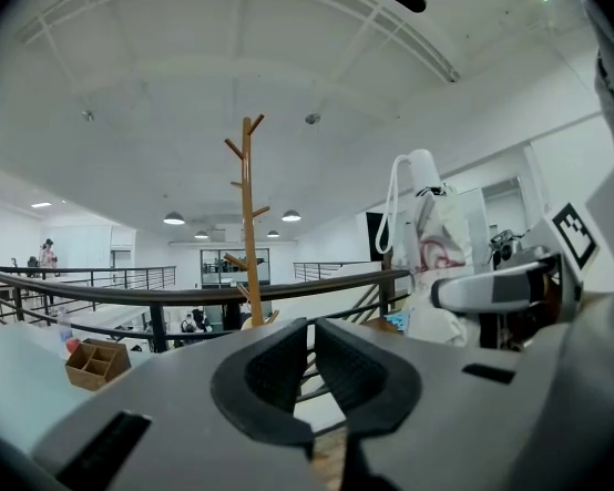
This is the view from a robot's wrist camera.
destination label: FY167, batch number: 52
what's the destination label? FY167
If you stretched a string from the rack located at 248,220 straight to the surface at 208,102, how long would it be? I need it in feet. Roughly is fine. 9
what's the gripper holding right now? the gripper isn't holding anything.
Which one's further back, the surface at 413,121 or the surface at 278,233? surface at 278,233
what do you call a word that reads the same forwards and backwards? it's called a palindrome.
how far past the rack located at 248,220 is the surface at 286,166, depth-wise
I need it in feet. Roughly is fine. 10
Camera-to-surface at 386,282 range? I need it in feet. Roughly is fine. 4
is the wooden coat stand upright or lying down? upright
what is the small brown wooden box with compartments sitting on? it's sitting on the pale table surface at the left.
